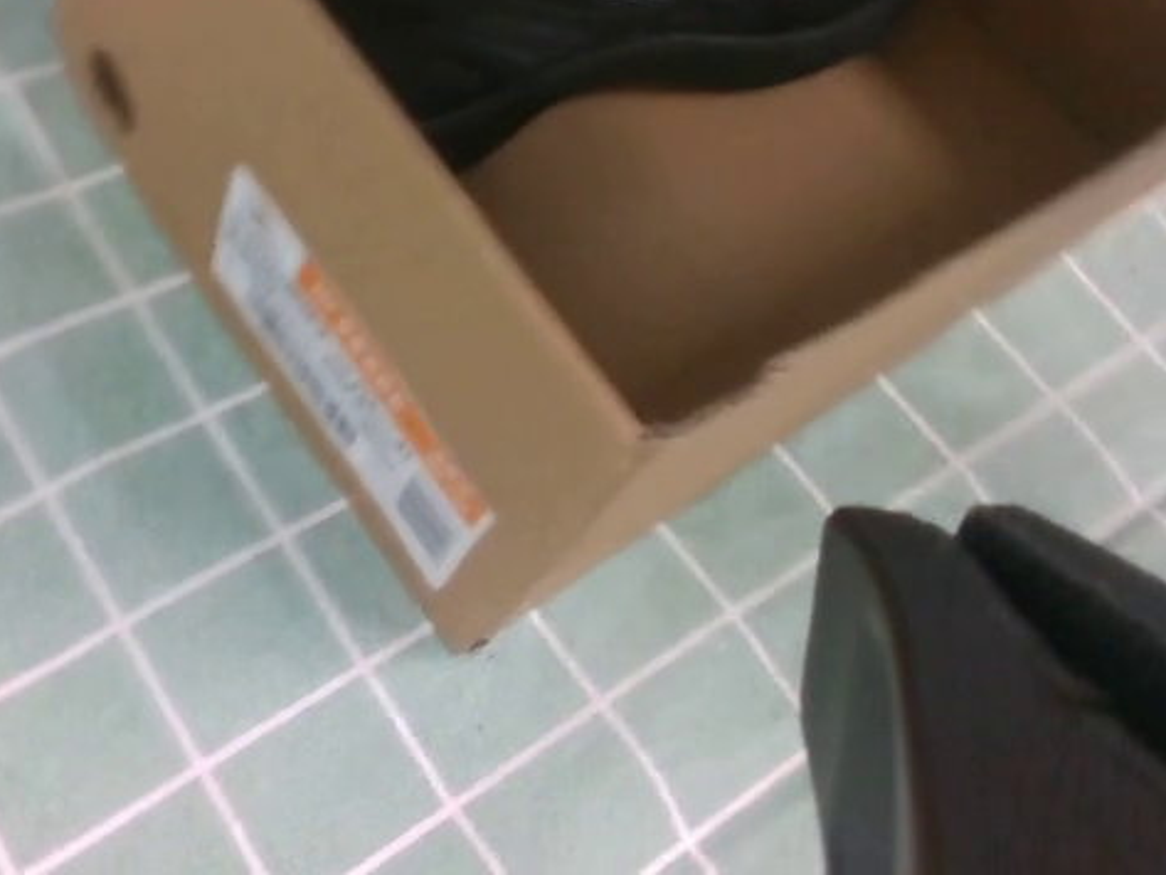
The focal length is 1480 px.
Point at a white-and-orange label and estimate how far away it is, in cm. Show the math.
Location: (341, 378)
Endpoints: (222, 206), (464, 554)
Span in pixels = √((464 - 222)² + (554 - 206)²) = 424 px
Real span ≈ 10.4 cm
Distance = focal length · real span / span in pixels = 1480 · 10.4 / 424 = 36.3 cm
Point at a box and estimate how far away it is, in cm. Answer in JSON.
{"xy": [331, 257], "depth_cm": 33.0}
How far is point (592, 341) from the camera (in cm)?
42.4
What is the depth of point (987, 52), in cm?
50.9
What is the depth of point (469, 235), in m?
0.28
